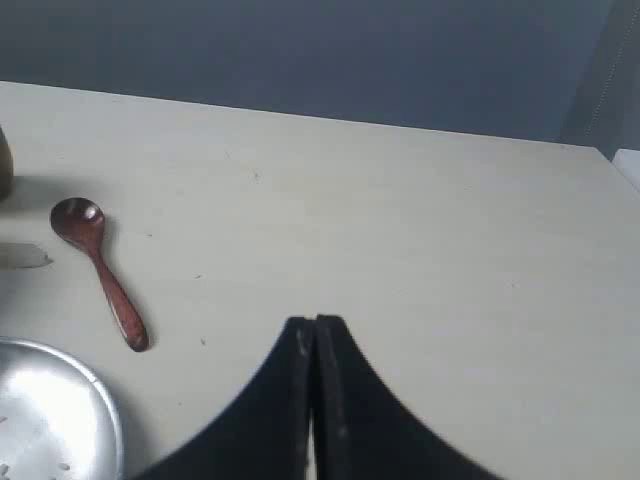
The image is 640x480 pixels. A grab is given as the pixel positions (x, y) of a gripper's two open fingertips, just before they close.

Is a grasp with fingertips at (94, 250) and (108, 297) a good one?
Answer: No

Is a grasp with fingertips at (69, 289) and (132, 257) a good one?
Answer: Yes

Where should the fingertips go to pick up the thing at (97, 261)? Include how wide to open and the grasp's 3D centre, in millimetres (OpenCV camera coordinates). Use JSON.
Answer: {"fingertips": [[79, 277], [121, 262]], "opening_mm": 32, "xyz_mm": [-168, 39, 382]}

